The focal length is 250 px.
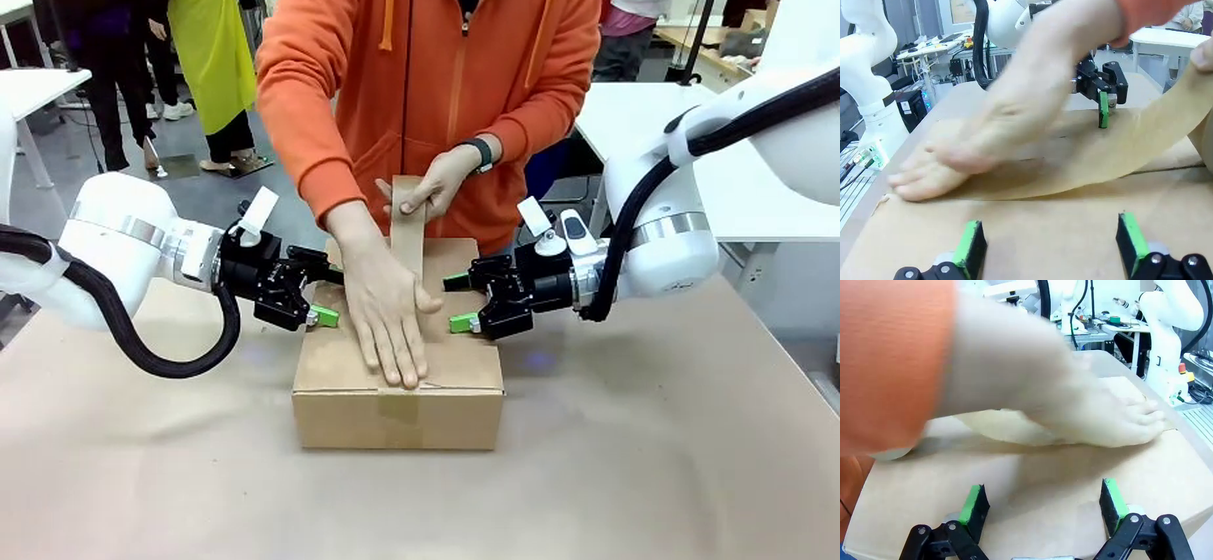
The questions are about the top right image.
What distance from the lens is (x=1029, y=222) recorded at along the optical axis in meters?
0.169

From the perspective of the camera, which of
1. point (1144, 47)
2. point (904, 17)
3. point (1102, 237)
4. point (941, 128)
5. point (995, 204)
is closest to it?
point (1102, 237)

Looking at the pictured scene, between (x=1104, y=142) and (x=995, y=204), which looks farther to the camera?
(x=1104, y=142)

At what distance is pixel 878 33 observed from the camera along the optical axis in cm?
56.4

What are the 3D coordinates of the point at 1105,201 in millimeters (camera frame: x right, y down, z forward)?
(54, 42, 163)

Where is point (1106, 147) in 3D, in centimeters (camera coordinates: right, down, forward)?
(7.8, 0.7, 23.7)

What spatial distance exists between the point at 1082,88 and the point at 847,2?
619mm

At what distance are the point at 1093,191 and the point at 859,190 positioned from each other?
658mm

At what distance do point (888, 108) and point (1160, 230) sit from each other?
0.681 m

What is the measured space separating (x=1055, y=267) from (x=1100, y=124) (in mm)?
179

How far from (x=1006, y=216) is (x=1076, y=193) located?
0.192ft

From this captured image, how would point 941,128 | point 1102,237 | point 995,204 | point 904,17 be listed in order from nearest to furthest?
point 1102,237
point 995,204
point 941,128
point 904,17

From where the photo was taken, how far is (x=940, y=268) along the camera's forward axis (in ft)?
0.322

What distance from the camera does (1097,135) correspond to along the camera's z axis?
258 mm

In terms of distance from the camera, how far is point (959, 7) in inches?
103.57

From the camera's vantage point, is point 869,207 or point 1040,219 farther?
point 869,207

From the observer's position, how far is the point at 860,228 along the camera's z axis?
309 millimetres

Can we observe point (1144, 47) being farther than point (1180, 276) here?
Yes

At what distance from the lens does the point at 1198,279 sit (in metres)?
0.070

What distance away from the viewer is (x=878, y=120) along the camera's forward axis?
608 millimetres

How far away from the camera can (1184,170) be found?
0.658ft

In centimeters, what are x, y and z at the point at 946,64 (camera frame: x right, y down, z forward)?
(-73.5, -69.3, 219.2)

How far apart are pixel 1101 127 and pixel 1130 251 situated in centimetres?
17.7
